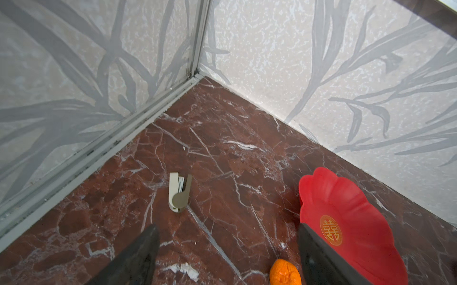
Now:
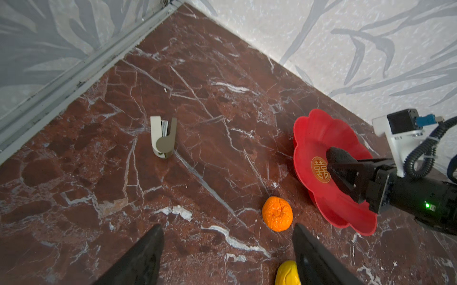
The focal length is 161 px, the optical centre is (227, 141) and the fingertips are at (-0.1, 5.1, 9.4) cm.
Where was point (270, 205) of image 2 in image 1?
[277, 269]
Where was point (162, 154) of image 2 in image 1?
[176, 209]
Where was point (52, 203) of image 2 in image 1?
[76, 254]
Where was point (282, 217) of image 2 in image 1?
[289, 284]
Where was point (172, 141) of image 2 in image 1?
[186, 197]
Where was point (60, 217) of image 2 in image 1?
[81, 269]
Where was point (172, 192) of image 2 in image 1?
[182, 248]
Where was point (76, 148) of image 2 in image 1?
[105, 200]
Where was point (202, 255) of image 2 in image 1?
out of view
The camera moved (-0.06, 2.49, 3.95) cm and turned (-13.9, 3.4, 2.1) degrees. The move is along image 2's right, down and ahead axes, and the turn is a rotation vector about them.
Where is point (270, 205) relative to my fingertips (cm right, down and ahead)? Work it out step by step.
Same point in image 1: (277, 269)
Lens distortion: small
Corrected for the turn = (277, 269) rotated by (13.9, -3.4, -2.1) degrees = (264, 212)
Shift in y = 212 - 205 = 7 px, too small to triangulate
Estimated depth ~ 26.9 cm
Right of the camera ~ 7.2 cm
Down from the camera ~ 10.0 cm
From the fingertips = (right, down, depth) - fingertips = (7.2, 10.0, 26.9) - (-0.1, 5.1, 9.4) = (7.3, 4.9, 17.5) cm
If I closed now, would that point be between the fingertips? no
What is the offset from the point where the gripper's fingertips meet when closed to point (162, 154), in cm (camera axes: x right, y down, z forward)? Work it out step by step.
Same point in image 1: (176, 209)
Lens distortion: small, but non-square pixels can throw off triangulation
Estimated depth ~ 26.0 cm
Right of the camera ~ -10.6 cm
Down from the camera ~ 1.9 cm
From the fingertips = (right, down, depth) - fingertips = (-10.6, 1.9, 26.0) - (-0.1, 5.1, 9.4) = (-10.5, -3.2, 16.6) cm
If I closed now, would that point be between the fingertips? no
